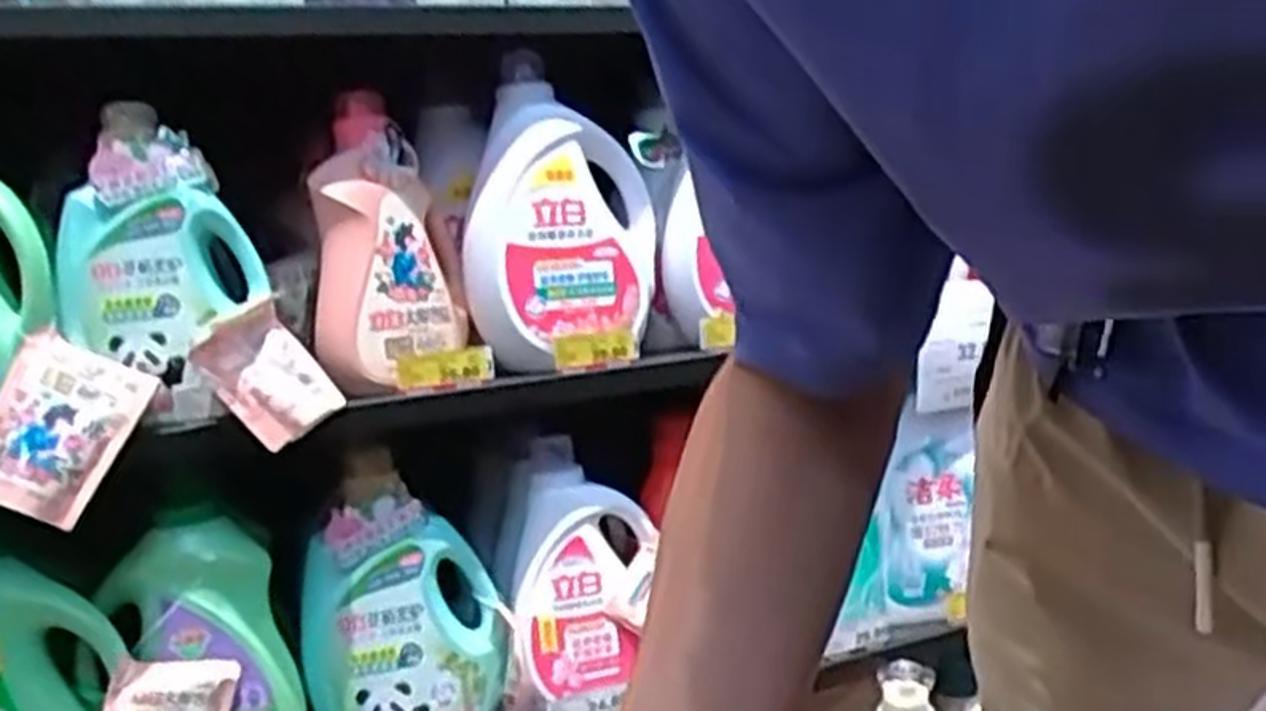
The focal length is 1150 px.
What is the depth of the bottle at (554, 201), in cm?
121.5
